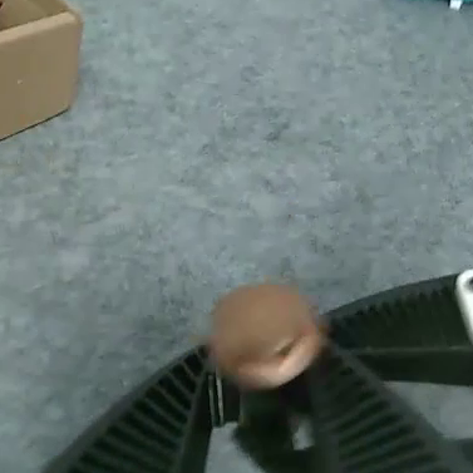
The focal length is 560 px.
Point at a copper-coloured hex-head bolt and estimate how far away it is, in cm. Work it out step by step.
Position in the image: (269, 336)
Opposite edges: (211, 336), (324, 336)
Apparent size = 324 - 211 = 113 px
Actual size ~ 2.4 cm
Distance = focal length * actual size / apparent size = 560 * 2.4 / 113 = 11.9 cm
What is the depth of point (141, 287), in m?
0.302
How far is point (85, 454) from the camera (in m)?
0.091
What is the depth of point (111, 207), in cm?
32.4
